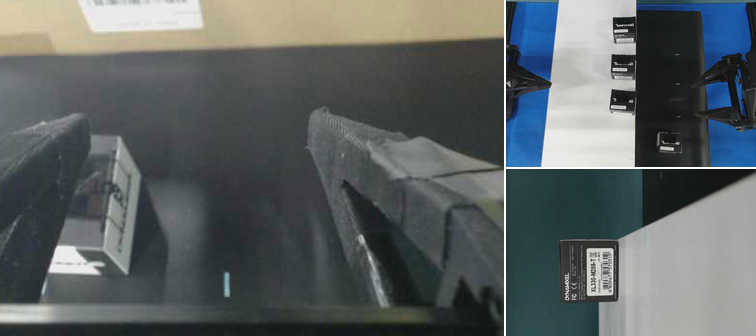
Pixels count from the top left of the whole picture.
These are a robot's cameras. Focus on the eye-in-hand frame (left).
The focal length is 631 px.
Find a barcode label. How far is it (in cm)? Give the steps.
Location: (140, 7)
Opposite edges: (82, 11), (199, 7)
Size in the image = sqrt((199 - 82)^2 + (11 - 7)^2) = 117 px
True size: about 6.8 cm
Distance from the camera = focal length * true size / size in the image = 631 * 6.8 / 117 = 36.7 cm
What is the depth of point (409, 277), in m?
0.119
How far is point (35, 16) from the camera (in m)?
0.376
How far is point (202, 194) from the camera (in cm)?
35.3
